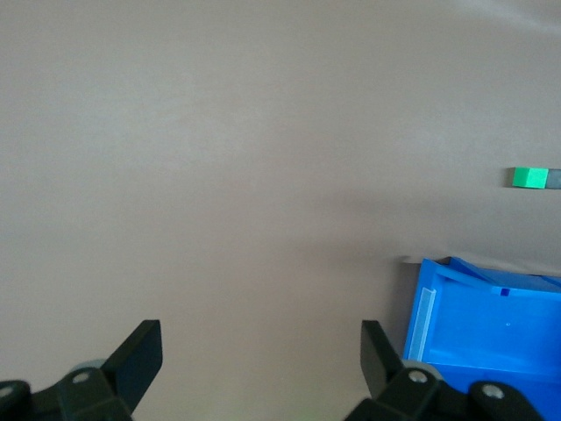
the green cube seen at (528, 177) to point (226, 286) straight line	56.4 cm
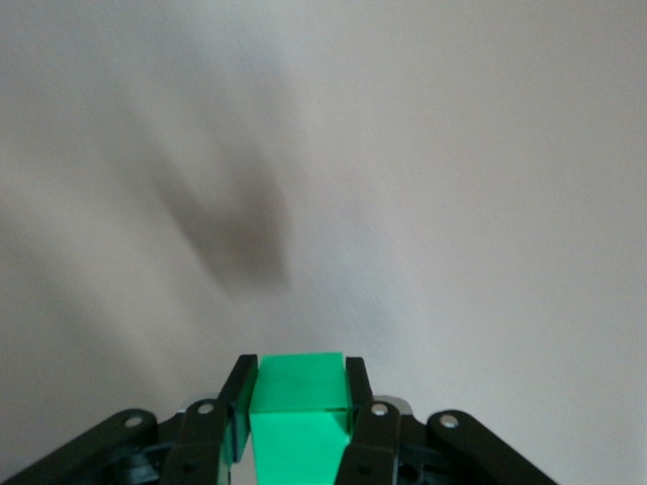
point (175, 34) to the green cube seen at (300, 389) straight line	15.1 cm
